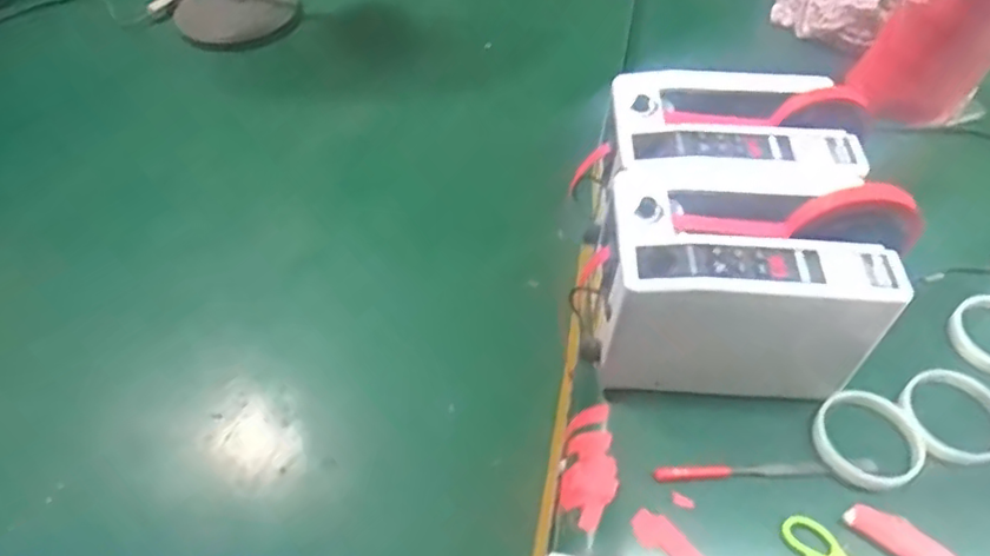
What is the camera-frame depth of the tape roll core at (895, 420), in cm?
57.6
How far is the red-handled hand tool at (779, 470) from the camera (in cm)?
57.0
